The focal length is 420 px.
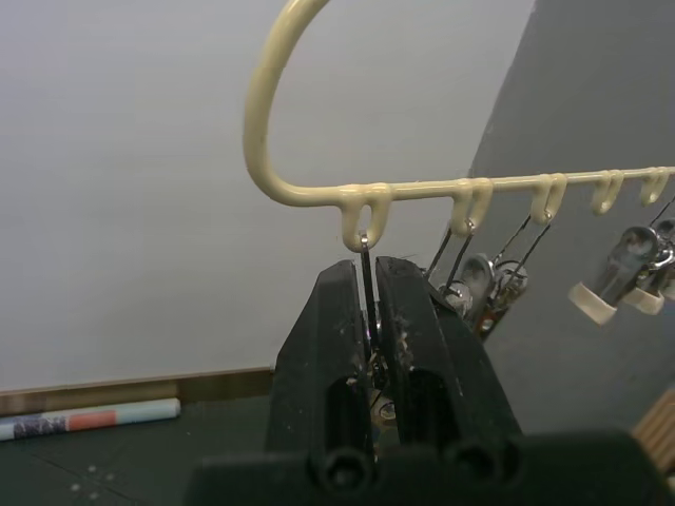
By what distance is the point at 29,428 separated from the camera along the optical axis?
0.824 metres

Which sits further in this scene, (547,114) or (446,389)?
(547,114)

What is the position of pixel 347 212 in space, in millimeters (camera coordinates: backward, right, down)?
(-107, 2, -10)

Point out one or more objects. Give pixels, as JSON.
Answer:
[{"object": "clip hanger", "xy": [315, 190]}]

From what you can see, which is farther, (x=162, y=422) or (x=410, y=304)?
(x=162, y=422)

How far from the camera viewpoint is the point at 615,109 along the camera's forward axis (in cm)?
68.0

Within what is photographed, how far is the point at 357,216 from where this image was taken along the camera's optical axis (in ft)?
0.357

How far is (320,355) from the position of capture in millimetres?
69

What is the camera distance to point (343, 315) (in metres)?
0.078

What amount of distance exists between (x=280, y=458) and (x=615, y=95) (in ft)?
2.726

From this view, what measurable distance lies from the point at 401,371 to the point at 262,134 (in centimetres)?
5.9

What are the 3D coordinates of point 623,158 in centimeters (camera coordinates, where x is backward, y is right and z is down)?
(-67.1, 46.5, -15.0)

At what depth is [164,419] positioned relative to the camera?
3.067 feet

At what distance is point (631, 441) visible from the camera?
48 mm

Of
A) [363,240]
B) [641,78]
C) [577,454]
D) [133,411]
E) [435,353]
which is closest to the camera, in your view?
[577,454]

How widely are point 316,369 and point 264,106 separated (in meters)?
0.057

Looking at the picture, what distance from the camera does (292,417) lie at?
63 mm

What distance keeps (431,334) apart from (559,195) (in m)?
0.110
